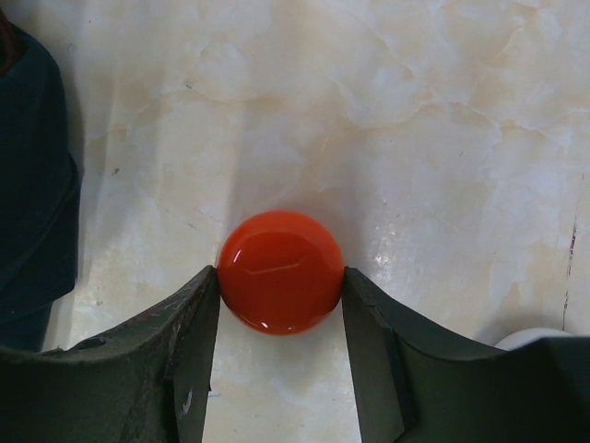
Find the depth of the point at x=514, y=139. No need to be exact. Maybe 14 cm.
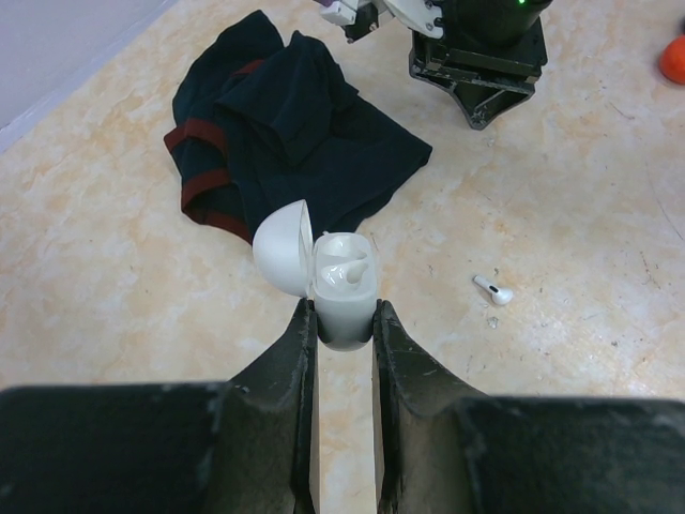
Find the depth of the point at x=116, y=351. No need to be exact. Maybe 37 cm.
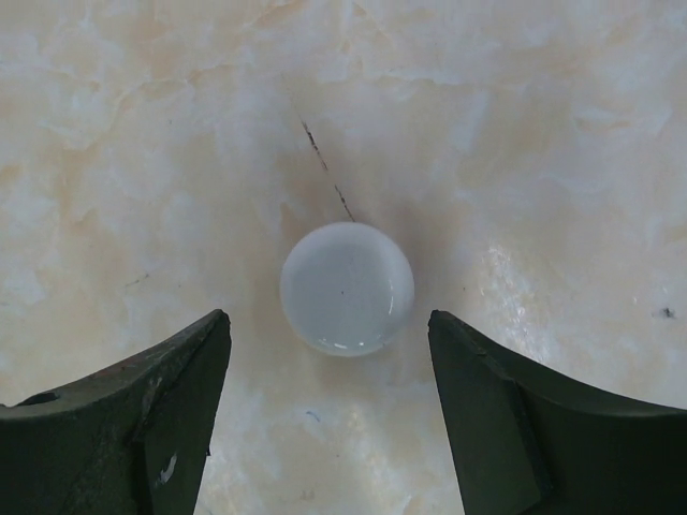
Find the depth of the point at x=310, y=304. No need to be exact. Maybe 15 cm.
